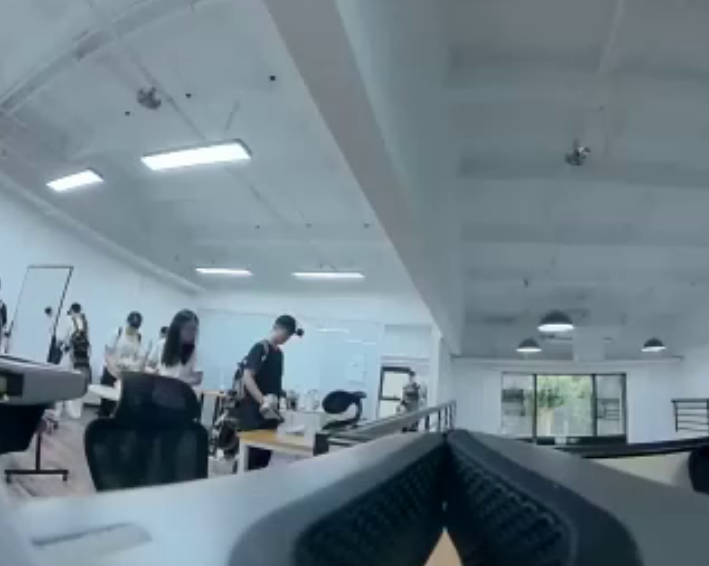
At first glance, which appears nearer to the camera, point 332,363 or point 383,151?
point 383,151

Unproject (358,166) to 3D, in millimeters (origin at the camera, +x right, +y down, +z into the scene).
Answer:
(8, -531, 1523)

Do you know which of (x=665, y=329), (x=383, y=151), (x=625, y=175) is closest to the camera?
(x=383, y=151)

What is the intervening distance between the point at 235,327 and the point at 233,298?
0.59m

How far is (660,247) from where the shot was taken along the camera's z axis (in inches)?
142.51

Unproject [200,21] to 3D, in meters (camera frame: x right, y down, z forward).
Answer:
(-1.385, -2.075, 2.360)

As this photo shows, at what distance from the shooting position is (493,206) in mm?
3991

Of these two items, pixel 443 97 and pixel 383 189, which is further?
pixel 443 97

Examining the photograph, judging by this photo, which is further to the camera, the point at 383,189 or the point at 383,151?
the point at 383,189

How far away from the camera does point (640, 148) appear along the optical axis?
96.54 inches

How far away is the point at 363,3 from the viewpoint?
945mm

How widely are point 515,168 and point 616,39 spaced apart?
1762 mm

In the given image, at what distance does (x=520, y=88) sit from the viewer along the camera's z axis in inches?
91.78

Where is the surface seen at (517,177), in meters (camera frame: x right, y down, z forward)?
(1.797, -1.203, 3.397)

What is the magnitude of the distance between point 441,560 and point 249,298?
6308 mm

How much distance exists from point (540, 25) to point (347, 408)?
2834mm

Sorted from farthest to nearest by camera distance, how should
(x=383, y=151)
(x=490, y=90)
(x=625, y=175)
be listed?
(x=625, y=175) > (x=490, y=90) > (x=383, y=151)

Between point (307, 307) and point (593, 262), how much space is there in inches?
199.41

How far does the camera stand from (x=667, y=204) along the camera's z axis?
298.3 centimetres

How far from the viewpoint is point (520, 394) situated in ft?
18.98

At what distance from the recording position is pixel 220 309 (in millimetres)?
6675

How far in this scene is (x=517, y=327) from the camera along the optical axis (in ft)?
20.36

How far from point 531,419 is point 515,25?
6218 millimetres
